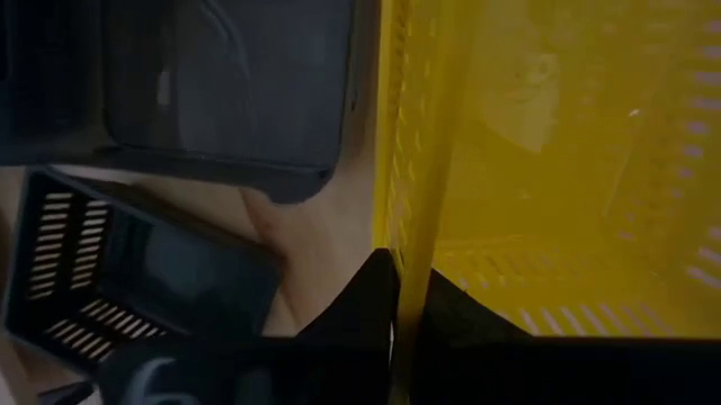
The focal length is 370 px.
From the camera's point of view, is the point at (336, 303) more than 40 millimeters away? Yes.
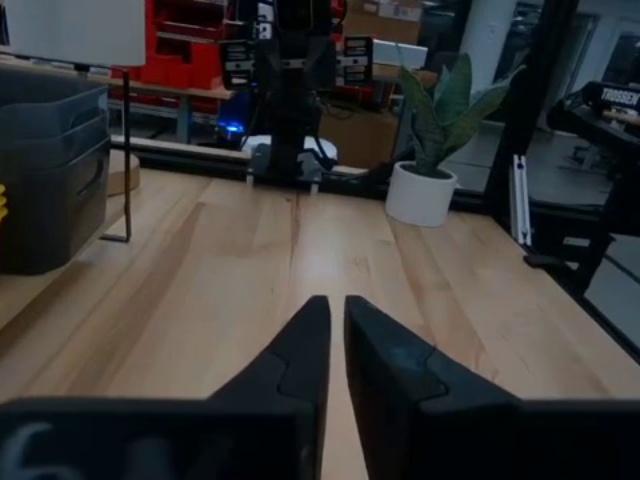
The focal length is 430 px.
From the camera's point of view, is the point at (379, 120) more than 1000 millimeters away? Yes.
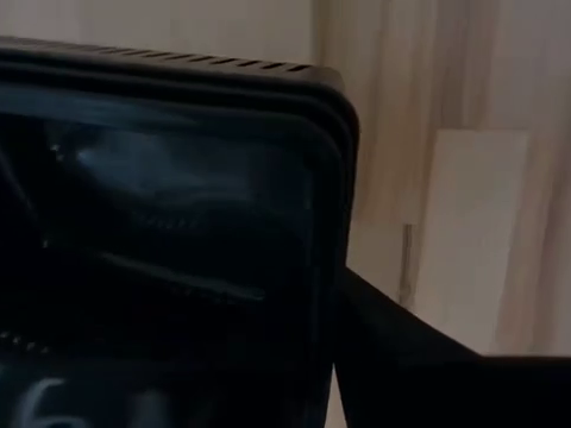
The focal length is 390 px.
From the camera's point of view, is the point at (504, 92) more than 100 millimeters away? Yes.
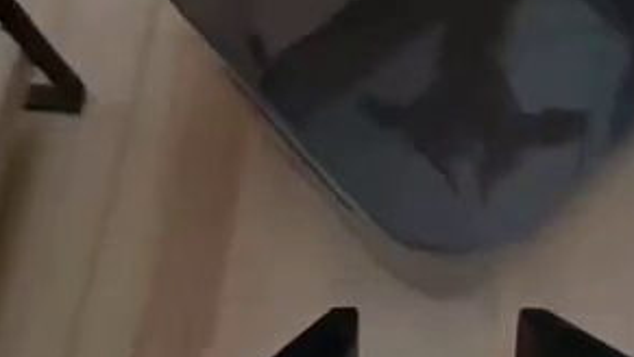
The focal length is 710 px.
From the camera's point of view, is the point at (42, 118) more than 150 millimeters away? Yes.
